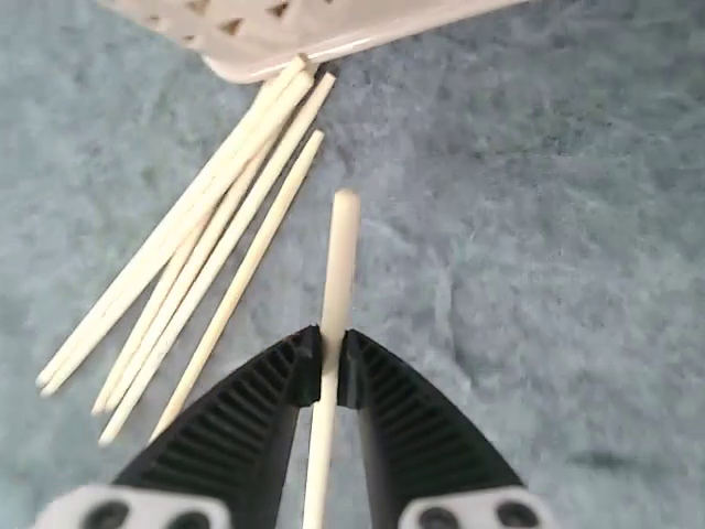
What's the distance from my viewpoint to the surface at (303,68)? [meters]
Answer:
0.177 meters
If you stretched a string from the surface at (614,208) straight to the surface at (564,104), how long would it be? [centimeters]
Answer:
3.8 centimeters
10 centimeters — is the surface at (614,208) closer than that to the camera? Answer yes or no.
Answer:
no
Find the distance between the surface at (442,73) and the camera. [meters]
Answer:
0.170 meters
